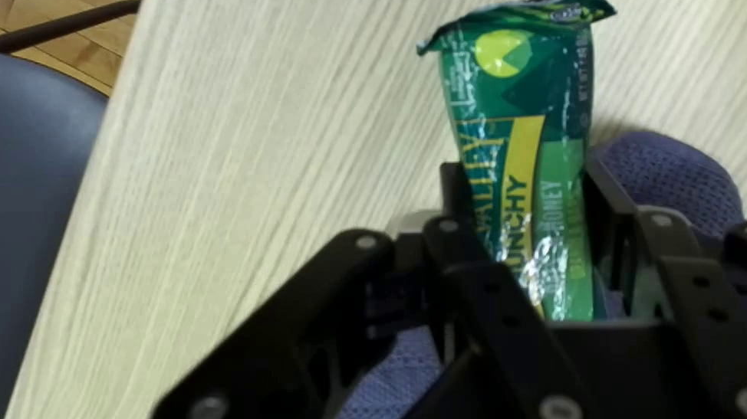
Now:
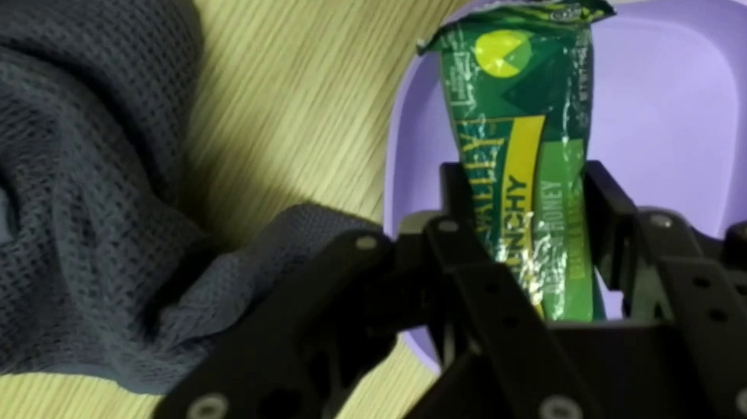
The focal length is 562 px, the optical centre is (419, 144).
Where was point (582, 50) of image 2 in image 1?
moved
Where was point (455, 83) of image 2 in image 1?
moved
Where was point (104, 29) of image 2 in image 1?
hidden
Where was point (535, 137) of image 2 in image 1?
moved
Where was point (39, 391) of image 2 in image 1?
out of view
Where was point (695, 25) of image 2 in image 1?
out of view
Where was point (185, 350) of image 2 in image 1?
out of view
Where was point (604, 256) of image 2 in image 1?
on the gripper
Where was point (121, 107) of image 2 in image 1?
hidden
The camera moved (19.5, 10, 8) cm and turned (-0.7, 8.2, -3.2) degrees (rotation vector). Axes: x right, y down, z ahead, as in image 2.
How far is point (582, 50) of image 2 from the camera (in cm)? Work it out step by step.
Same point in image 1: it moved, so can't triangulate
Depth: about 15.4 cm
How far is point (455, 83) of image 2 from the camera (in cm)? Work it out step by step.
Same point in image 1: it moved, so can't triangulate
Depth: about 15.8 cm
